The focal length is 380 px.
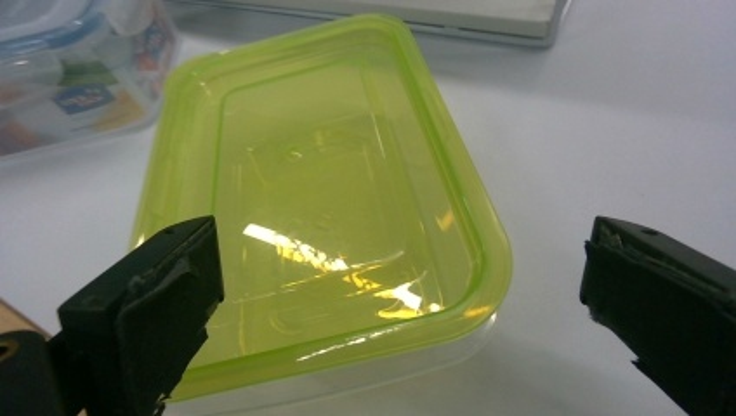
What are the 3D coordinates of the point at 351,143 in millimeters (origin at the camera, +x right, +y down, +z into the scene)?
(-8, -34, 201)

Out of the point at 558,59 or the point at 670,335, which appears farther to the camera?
the point at 558,59

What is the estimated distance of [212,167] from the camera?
0.21m

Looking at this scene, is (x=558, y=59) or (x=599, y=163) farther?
(x=558, y=59)

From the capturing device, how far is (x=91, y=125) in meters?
0.23

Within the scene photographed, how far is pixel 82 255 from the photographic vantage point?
18.8 centimetres

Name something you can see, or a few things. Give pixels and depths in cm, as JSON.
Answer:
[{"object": "yellow-green lid", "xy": [322, 200], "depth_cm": 18.6}]

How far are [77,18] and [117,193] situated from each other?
0.293 feet

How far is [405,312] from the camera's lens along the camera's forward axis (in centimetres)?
14.5

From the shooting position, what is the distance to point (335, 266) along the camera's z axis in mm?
166

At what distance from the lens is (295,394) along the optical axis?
0.13 meters

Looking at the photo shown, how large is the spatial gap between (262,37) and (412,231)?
7.73 inches

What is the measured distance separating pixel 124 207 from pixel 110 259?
32mm

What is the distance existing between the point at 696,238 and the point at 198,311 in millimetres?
176

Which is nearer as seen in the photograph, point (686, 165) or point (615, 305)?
point (615, 305)

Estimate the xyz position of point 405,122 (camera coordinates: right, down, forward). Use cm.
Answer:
(2.0, -4.6, 20.1)

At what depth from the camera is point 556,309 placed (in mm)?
138

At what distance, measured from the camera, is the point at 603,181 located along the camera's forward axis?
164 millimetres
